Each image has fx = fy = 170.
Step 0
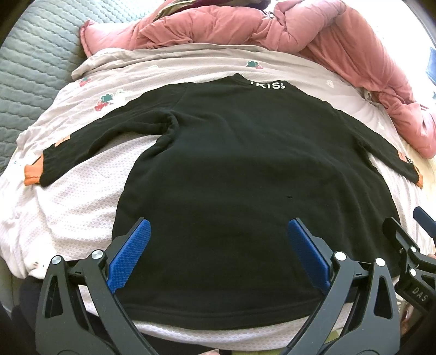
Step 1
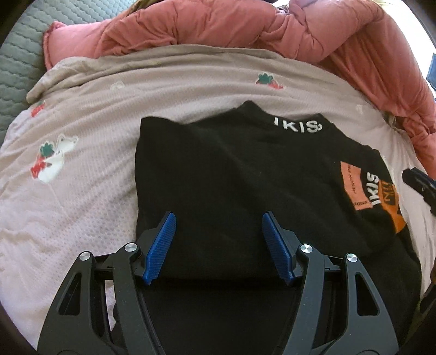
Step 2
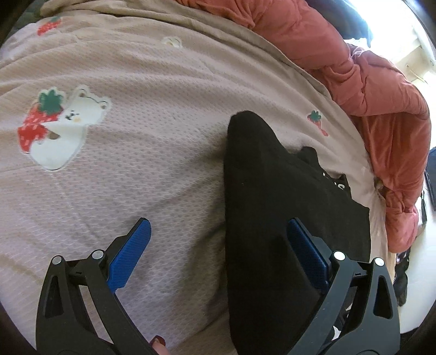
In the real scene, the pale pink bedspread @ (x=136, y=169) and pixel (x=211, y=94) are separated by 11.4 cm, point to point.
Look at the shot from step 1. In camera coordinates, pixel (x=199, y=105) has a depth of 22.4 cm.
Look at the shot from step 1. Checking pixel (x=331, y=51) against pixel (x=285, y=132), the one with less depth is pixel (x=285, y=132).
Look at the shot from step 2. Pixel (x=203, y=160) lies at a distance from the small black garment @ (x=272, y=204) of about 7.0 cm.
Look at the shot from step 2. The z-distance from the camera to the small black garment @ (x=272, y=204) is 12.5 cm.
